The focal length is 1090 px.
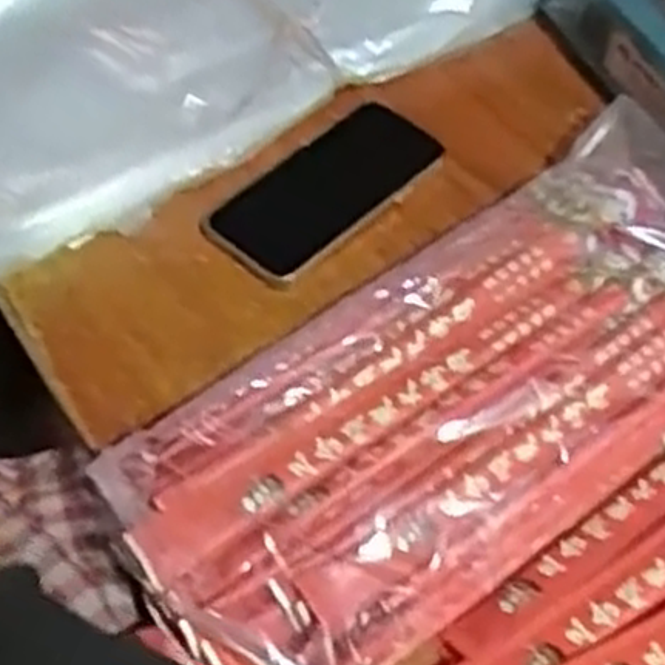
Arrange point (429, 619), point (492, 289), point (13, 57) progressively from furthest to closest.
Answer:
point (13, 57), point (492, 289), point (429, 619)

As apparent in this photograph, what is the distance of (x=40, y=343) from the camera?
603 mm

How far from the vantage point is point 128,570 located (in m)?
0.53

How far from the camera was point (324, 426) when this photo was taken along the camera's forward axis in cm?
50.9

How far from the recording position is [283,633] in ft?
1.58

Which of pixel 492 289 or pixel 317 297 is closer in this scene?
pixel 492 289

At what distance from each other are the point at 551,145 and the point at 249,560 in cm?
33.7

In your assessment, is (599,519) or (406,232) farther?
(406,232)

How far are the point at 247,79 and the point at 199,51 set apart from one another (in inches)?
1.96

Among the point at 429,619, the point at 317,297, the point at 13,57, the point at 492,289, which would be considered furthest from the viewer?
the point at 13,57

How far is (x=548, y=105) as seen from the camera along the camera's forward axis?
2.306 feet

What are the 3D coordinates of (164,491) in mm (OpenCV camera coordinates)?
(-75, 72, 496)

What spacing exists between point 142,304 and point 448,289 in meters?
0.17

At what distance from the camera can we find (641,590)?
479mm

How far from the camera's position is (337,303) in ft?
1.94

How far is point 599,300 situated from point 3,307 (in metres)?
0.33

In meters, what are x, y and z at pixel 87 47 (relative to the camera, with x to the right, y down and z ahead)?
(-0.156, -0.182, 0.708)

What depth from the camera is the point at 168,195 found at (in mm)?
656

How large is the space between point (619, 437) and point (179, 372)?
0.752ft

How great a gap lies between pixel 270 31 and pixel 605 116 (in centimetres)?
22.2

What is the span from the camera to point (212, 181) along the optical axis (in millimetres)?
665

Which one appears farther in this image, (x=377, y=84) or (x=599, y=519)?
(x=377, y=84)

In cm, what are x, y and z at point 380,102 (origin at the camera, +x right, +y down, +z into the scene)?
(3.1, -14.8, 70.3)
